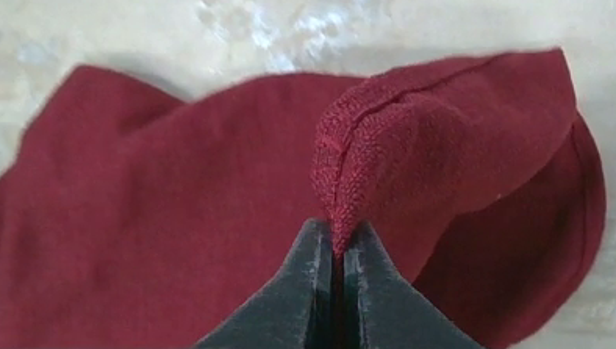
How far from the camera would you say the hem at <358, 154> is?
0.138 m
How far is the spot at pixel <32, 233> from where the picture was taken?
0.352 m
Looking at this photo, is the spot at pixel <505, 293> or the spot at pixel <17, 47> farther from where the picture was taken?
the spot at pixel <17, 47>
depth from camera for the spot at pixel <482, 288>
0.286 m
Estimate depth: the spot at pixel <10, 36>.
0.406 m
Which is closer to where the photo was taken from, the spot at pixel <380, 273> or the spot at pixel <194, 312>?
the spot at pixel <380, 273>
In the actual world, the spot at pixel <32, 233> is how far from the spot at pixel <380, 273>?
0.287 m
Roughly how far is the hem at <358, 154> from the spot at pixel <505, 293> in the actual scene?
0.173 m
